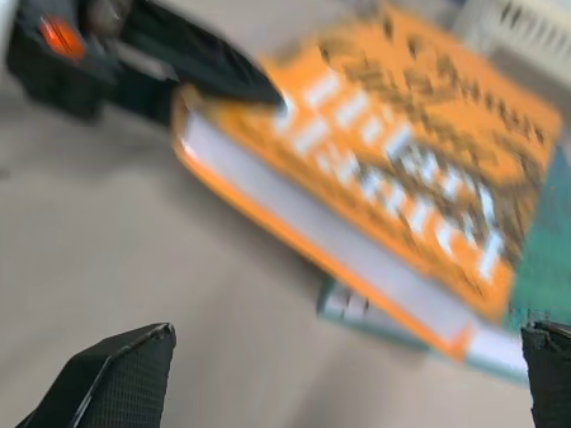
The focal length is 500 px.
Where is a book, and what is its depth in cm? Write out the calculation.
Pixel: (401, 160)
Edge pixels: (260, 62), (521, 247)
Apparent span = √((521 − 260)² + (247 − 62)²) = 320 px
Actual span ≈ 16.0 cm
Depth = focal length × actual span ÷ apparent span = 500 × 16.0 ÷ 320 = 25.0 cm
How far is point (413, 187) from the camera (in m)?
0.231
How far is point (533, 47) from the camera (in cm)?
42.5
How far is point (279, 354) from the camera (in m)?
0.226
